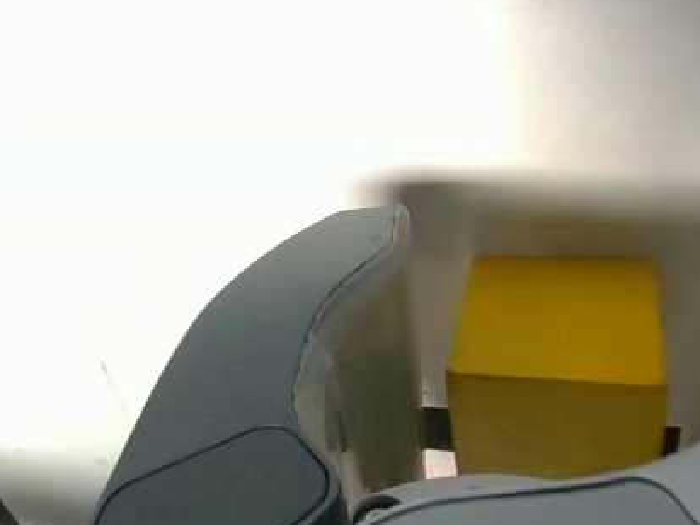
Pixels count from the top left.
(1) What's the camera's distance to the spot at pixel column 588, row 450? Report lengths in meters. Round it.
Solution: 0.12 meters
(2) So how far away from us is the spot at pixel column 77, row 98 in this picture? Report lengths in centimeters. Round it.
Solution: 16 centimeters
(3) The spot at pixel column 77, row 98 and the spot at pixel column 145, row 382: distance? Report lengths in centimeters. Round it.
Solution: 10 centimeters
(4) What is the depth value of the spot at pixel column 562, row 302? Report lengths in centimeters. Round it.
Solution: 13 centimeters
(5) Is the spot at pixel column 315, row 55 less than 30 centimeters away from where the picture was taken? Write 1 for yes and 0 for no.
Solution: 1
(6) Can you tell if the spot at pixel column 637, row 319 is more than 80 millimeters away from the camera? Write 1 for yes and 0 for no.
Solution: 1
